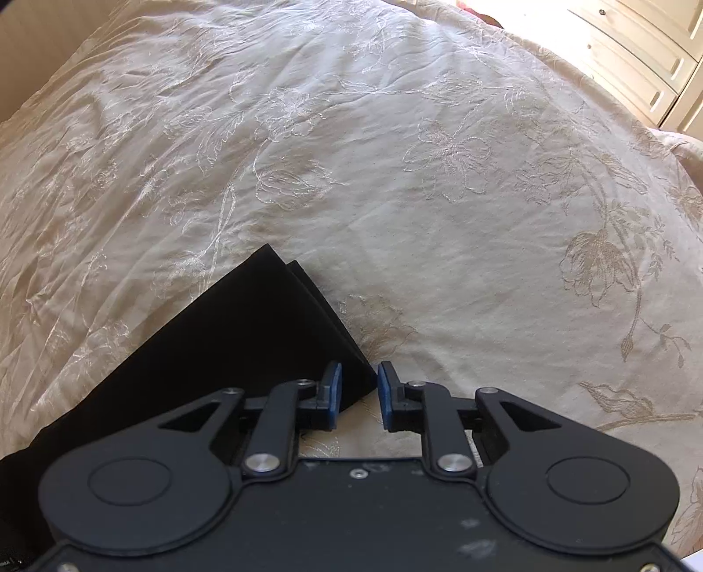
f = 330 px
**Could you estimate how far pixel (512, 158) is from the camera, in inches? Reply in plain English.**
Pixel (512, 158) lies at roughly 8.5 inches from the camera.

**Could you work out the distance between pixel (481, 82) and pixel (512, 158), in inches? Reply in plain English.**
Pixel (481, 82) and pixel (512, 158) are 4.1 inches apart.

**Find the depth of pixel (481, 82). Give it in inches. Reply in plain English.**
The estimated depth of pixel (481, 82) from the camera is 9.9 inches.

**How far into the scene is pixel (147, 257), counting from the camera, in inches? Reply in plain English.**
The z-distance from the camera to pixel (147, 257) is 9.2 inches.

